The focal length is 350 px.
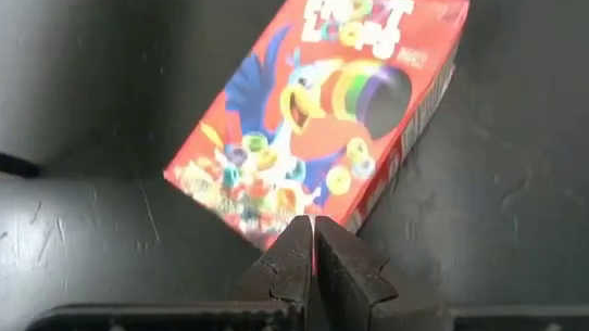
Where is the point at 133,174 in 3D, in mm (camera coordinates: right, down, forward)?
(-90, 5, 191)

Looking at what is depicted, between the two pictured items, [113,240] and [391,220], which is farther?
[113,240]

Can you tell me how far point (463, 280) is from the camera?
0.143 m

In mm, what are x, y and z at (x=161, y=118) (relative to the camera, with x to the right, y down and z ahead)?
(-76, -27, 198)

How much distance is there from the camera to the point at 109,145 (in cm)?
20.0

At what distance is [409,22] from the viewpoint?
5.30 inches

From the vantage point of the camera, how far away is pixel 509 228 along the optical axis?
0.145 metres

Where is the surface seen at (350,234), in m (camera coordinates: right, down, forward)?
(0.014, 0.017, 0.089)

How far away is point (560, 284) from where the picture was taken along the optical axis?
0.136 metres

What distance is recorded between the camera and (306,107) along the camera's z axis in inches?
5.20

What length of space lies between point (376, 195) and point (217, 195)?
6.3cm

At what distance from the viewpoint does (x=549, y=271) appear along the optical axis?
0.452 ft

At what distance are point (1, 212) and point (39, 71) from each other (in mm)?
97

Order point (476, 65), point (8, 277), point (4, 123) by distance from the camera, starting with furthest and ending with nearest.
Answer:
1. point (4, 123)
2. point (8, 277)
3. point (476, 65)

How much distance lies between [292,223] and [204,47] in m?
0.147

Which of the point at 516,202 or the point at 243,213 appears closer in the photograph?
the point at 243,213

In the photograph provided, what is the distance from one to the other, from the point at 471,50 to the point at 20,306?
0.268 m

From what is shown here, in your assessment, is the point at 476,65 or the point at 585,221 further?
the point at 476,65

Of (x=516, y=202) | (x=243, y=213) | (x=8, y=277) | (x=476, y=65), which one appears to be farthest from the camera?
(x=8, y=277)

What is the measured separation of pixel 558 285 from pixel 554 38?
0.109 m

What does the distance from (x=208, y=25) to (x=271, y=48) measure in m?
0.085

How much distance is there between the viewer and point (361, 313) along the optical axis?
0.208 ft

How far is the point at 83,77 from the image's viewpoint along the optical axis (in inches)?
8.69
